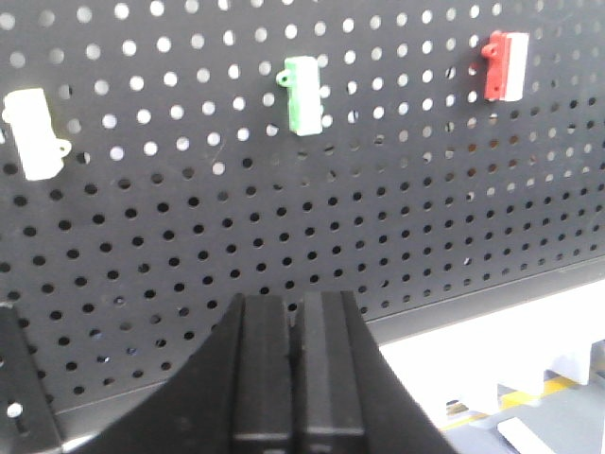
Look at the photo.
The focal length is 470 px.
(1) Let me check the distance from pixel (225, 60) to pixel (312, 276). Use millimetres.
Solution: 141
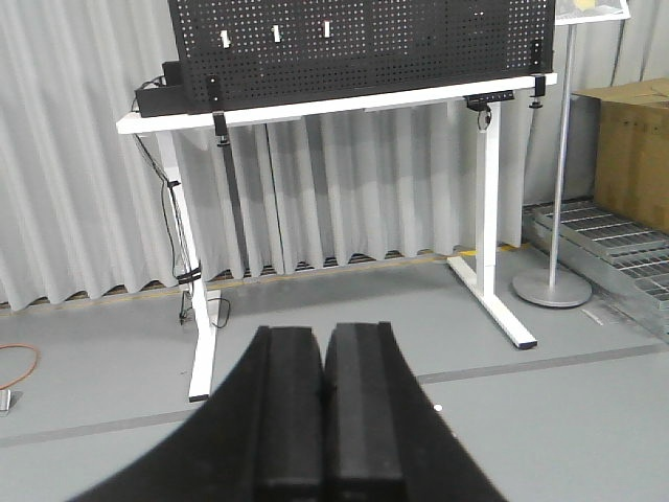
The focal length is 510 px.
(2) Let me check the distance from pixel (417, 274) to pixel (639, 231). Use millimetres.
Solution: 843
